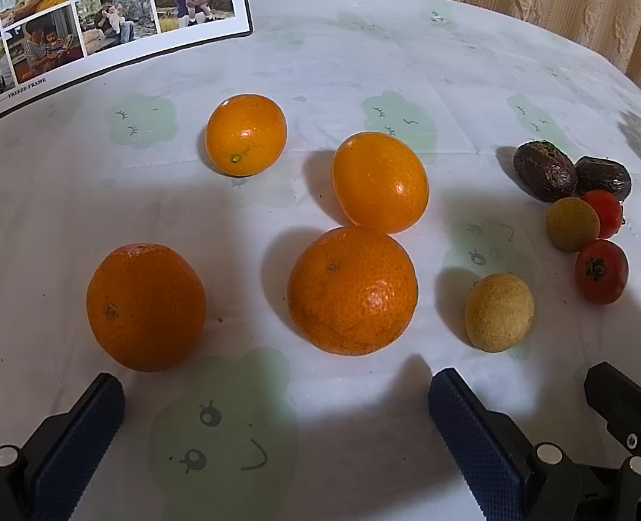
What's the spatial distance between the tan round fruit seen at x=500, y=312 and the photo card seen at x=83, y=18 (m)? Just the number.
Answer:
0.341
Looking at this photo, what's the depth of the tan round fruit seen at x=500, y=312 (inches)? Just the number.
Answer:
4.5
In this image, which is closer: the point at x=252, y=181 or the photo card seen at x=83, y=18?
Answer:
point at x=252, y=181
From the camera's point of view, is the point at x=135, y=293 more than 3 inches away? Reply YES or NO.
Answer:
YES.
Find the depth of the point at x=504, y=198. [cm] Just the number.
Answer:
17.7
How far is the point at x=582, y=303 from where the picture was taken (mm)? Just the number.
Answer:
141
